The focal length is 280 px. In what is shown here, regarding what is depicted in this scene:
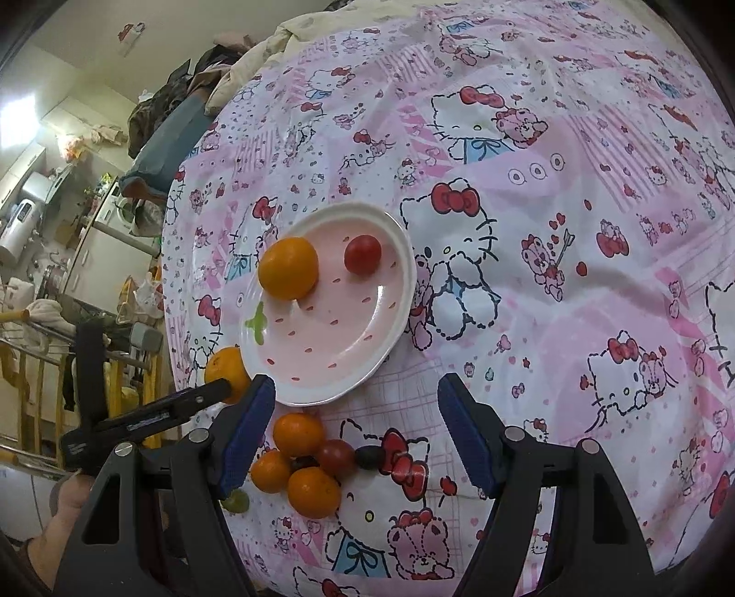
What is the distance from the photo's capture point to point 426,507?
5.82 inches

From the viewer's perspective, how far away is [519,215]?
18.6 cm

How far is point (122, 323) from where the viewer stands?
158.7 centimetres

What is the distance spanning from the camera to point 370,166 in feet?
0.971

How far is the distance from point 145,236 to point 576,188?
1052mm

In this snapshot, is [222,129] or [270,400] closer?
[270,400]

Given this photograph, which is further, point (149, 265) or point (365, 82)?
point (149, 265)

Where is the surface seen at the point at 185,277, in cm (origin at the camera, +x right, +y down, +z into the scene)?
(-31.3, -5.3, 45.0)

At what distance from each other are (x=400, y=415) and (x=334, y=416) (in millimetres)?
63

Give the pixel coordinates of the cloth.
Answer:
(294, 32)

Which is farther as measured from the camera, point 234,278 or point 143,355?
point 143,355

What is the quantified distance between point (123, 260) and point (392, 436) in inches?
109.62

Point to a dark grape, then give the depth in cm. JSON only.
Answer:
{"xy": [370, 455], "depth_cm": 18.5}

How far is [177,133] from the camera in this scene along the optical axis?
48.9 centimetres

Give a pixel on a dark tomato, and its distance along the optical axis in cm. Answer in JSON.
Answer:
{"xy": [336, 457], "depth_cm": 19.2}

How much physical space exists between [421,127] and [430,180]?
0.092 meters

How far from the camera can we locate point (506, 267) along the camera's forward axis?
0.607ft

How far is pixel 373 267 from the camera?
24.6 centimetres

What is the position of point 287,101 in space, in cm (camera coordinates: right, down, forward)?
(-13.0, -38.9, 42.5)

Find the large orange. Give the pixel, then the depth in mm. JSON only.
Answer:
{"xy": [225, 369], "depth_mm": 257}

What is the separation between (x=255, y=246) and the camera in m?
0.352
